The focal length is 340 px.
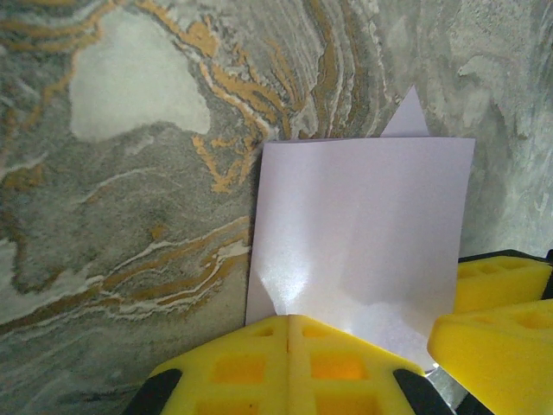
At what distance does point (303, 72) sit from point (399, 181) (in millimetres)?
50

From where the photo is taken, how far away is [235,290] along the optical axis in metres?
0.077

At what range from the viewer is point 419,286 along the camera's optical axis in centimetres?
13.0

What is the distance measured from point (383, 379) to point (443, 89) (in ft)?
0.314

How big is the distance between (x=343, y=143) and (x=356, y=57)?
0.020 m

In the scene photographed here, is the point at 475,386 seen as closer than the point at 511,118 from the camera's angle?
Yes

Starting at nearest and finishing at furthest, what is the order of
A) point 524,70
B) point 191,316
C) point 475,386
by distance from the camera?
point 191,316 < point 475,386 < point 524,70

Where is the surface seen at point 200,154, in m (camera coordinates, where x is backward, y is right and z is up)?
(-0.061, -0.014, 0.010)

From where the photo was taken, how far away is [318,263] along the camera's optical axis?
0.300 ft

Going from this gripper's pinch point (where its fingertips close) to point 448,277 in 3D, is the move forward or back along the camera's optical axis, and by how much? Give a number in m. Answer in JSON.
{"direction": "forward", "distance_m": 0.042}

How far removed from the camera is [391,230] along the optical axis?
109 millimetres

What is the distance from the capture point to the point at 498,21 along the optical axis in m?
0.125

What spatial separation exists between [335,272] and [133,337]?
56 millimetres

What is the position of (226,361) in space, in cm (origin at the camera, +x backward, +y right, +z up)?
(-7.1, -1.1, -3.2)

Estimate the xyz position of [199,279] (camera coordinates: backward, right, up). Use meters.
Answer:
(-0.069, -0.017, -0.015)

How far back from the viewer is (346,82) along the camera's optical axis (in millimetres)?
80

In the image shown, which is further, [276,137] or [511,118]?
[511,118]

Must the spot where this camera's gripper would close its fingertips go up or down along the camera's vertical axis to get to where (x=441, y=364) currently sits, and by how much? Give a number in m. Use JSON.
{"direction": "down", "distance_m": 0.018}

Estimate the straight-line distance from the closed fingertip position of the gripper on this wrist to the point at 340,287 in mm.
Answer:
22

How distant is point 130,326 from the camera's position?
0.062m

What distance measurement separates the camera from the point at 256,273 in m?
0.079

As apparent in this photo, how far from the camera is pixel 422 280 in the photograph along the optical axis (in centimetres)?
13.0

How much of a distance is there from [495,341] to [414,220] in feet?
0.141

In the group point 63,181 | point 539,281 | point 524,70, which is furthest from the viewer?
point 524,70

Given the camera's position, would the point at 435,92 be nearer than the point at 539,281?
Yes

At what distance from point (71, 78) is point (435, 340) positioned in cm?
12.4

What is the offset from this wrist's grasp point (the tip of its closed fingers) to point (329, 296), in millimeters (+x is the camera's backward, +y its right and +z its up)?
(-7, 13, 9)
